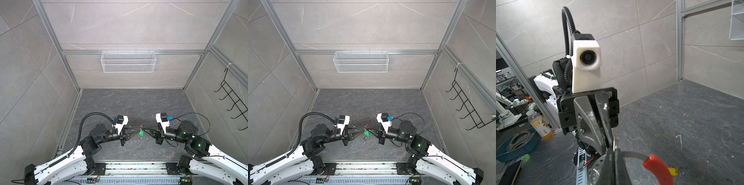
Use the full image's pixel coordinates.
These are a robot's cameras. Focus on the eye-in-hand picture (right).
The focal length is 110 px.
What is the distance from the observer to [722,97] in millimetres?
598

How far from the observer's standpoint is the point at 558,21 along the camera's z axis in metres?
0.557

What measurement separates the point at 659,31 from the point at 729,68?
1.424 feet

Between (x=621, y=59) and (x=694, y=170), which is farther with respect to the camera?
(x=621, y=59)

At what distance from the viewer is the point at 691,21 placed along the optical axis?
0.697 meters

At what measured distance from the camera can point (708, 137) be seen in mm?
439

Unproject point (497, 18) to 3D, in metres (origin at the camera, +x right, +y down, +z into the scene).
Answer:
(-0.583, -0.335, 0.478)

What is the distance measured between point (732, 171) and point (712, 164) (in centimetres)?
4.4

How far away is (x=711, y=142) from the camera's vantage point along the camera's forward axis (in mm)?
424

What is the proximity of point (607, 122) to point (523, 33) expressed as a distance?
2.318ft

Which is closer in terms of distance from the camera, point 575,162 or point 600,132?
point 600,132

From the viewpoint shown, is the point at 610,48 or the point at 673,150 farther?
the point at 610,48

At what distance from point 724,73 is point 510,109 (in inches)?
67.81

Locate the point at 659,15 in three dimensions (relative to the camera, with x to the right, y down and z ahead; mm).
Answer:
(255, -471, 708)

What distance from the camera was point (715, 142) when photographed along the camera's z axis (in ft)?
1.385

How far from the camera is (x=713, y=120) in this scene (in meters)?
0.497

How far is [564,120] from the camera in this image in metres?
0.161

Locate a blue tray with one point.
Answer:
[517,145]
